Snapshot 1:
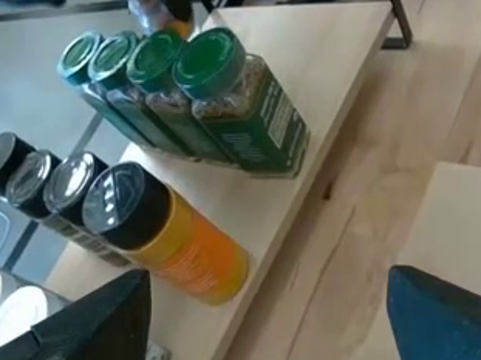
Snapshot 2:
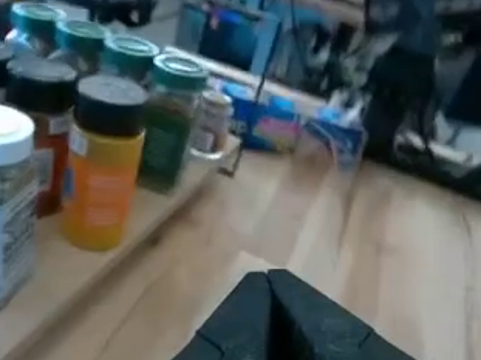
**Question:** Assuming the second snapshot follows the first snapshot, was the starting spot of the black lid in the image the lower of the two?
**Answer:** yes

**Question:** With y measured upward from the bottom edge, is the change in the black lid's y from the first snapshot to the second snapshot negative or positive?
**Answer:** positive

